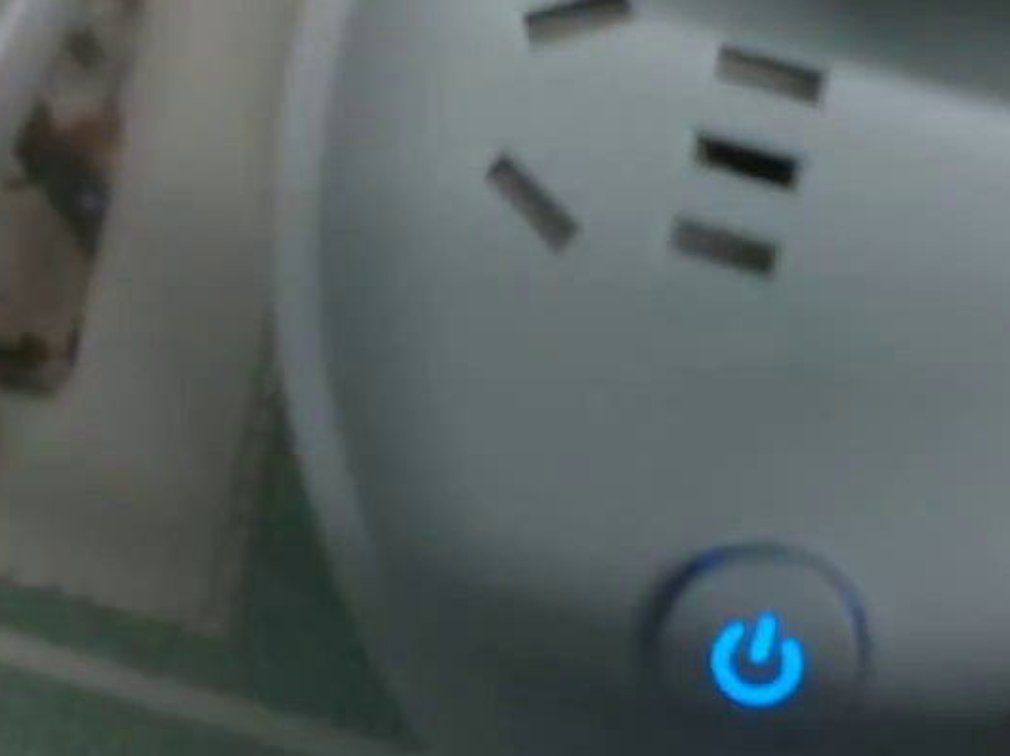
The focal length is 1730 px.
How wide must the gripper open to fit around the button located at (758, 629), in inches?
0.6 in
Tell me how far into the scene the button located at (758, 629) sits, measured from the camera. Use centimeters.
12.5 cm
